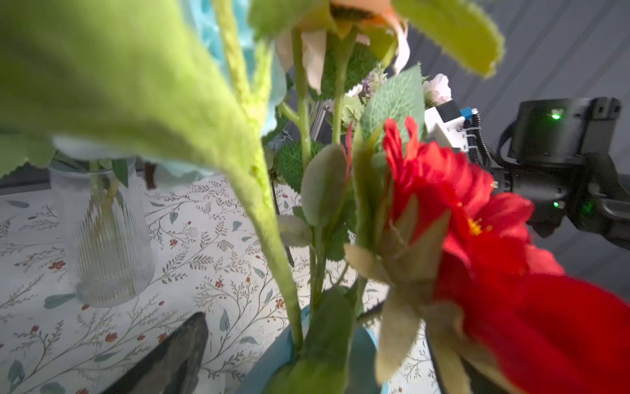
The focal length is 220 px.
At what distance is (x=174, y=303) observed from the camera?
0.326 meters

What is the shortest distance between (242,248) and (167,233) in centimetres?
13.6

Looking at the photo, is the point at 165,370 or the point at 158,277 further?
the point at 158,277

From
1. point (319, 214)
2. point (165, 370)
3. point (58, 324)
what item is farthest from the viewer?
point (58, 324)

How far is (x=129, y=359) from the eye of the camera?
0.874 feet

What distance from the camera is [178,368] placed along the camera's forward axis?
0.254 feet

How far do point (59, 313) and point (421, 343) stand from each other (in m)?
0.554

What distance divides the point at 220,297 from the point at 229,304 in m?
0.018

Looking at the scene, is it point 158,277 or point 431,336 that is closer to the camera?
point 431,336

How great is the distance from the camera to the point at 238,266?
0.409 meters

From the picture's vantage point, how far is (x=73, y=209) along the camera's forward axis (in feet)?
0.767

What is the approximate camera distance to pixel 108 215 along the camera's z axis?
249 mm

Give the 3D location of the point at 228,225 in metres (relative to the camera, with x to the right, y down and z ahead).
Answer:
(-0.185, 0.057, 0.470)

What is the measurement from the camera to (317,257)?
0.125 meters

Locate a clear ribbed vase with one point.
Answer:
(109,245)

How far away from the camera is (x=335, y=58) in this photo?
98mm

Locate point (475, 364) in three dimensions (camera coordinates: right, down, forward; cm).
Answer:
(4.8, 4.7, 6.6)

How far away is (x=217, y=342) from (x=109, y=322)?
137 millimetres
